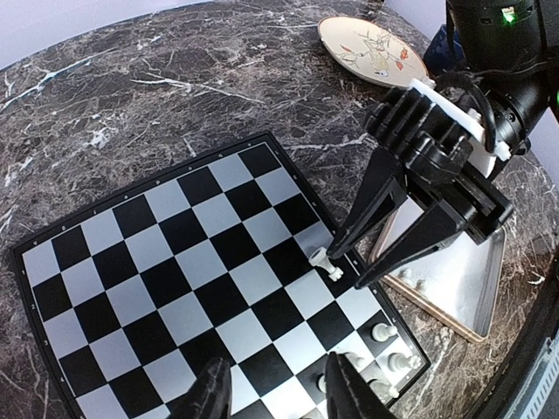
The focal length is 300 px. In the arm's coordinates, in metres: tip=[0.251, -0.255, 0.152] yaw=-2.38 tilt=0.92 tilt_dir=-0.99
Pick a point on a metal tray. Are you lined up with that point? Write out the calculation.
Metal tray: at (452, 283)
Where the gripper would land if lowered straight down: (241, 361)
Offset right in the image ≈ 0.230 m
Offset up in the image ≈ 0.063 m
Image right, in the arm's axes = (cos(yaw), sin(yaw)) = (cos(-2.38), sin(-2.38)) = (-0.724, -0.690)
Image up, in the arm's axes = (-sin(yaw), cos(yaw)) = (0.690, -0.724)
Move = offset right × image right + offset up × image up = 0.230 × (-0.724, -0.690) + 0.063 × (0.690, -0.724) = (-0.123, -0.204) m
Goal = tip + move = (0.251, -0.255) + (-0.123, -0.204) = (0.128, -0.459) m
Distance to move = √((-0.123)² + (-0.204)²) = 0.238 m
Lined up (within 0.02 m)? 0.238 ≥ 0.02, so no
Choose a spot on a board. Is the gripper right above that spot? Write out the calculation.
Board: at (183, 270)
Where the gripper would land if lowered straight down: (241, 361)
Offset right in the image ≈ -0.045 m
Offset up in the image ≈ 0.068 m
Image right, in the arm's axes = (cos(yaw), sin(yaw)) = (cos(-2.38), sin(-2.38)) = (-0.724, -0.690)
Image up, in the arm's axes = (-sin(yaw), cos(yaw)) = (0.690, -0.724)
Move = offset right × image right + offset up × image up = -0.045 × (-0.724, -0.690) + 0.068 × (0.690, -0.724) = (0.079, -0.018) m
Goal = tip + move = (0.251, -0.255) + (0.079, -0.018) = (0.330, -0.273) m
Distance to move = √(0.079² + (-0.018)²) = 0.081 m
Lined up (within 0.02 m)? 0.081 ≥ 0.02, so no
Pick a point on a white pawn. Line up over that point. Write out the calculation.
White pawn: at (383, 332)
Where the gripper would land if lowered straight down: (241, 361)
Offset right in the image ≈ 0.115 m
Offset up in the image ≈ 0.018 m
Image right, in the arm's axes = (cos(yaw), sin(yaw)) = (cos(-2.38), sin(-2.38)) = (-0.724, -0.690)
Image up, in the arm's axes = (-sin(yaw), cos(yaw)) = (0.690, -0.724)
Move = offset right × image right + offset up × image up = 0.115 × (-0.724, -0.690) + 0.018 × (0.690, -0.724) = (-0.071, -0.092) m
Goal = tip + move = (0.251, -0.255) + (-0.071, -0.092) = (0.180, -0.347) m
Distance to move = √((-0.071)² + (-0.092)²) = 0.116 m
Lined up to begin with (within 0.02 m)? 0.116 ≥ 0.02, so no
